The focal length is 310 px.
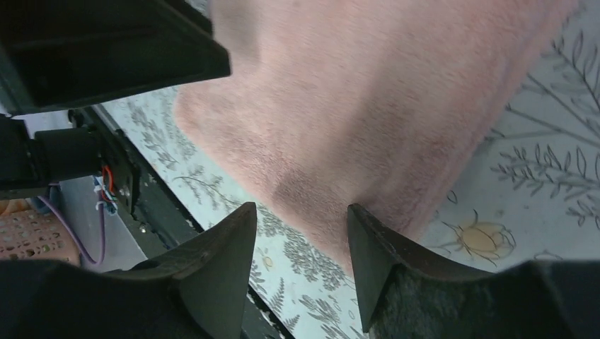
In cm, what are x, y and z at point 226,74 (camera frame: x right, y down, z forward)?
(-3.7, -4.9, 15.0)

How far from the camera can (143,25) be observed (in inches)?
4.97

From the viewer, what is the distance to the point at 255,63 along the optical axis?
0.181 meters

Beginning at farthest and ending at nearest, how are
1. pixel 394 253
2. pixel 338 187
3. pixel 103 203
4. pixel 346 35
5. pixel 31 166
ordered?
pixel 103 203, pixel 31 166, pixel 338 187, pixel 346 35, pixel 394 253

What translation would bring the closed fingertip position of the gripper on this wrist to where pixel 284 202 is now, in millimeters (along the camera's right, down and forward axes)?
(-10, 1, 39)

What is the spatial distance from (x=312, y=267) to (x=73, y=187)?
0.591 metres

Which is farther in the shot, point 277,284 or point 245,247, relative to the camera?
point 277,284

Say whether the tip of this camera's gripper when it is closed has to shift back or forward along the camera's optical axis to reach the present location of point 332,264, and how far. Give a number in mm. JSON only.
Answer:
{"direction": "forward", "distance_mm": 37}

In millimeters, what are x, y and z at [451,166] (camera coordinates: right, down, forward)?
(62, -3, 129)

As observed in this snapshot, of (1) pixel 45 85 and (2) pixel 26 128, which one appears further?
(2) pixel 26 128

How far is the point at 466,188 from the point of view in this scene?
0.127m

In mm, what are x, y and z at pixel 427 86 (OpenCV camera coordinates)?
(52, -36, 128)

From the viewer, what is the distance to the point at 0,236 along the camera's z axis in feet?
1.897

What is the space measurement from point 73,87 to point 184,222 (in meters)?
0.198

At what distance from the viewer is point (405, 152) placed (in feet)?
0.456

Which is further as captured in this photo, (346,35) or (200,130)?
(200,130)

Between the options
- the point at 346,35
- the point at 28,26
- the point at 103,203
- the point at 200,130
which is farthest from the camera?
the point at 103,203

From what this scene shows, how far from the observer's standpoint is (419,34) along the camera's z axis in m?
0.125

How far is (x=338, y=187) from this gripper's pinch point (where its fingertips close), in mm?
27

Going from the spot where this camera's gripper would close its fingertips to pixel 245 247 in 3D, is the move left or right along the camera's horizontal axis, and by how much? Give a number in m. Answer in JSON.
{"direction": "left", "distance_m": 0.021}

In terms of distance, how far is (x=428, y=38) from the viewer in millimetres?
124

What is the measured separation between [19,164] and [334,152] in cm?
34.7

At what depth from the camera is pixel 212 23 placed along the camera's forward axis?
194 millimetres

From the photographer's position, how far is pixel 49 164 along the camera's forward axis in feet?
1.132

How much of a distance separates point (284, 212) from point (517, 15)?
0.145m

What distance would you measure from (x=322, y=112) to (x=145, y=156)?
9.82 inches

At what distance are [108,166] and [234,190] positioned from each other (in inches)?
9.58
